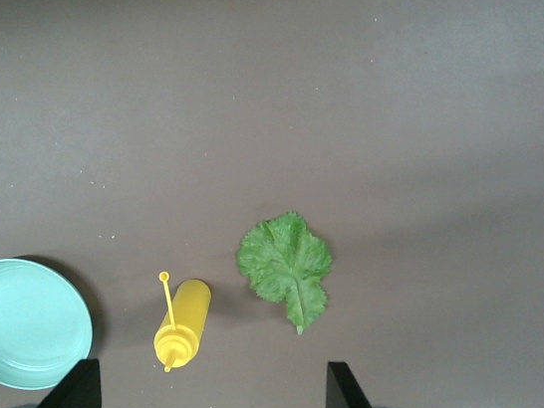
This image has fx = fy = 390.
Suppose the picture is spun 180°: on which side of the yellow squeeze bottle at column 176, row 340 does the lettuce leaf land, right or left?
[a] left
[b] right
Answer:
[a] left
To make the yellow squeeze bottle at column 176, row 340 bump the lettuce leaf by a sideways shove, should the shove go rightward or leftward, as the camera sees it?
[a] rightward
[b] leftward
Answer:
[a] rightward
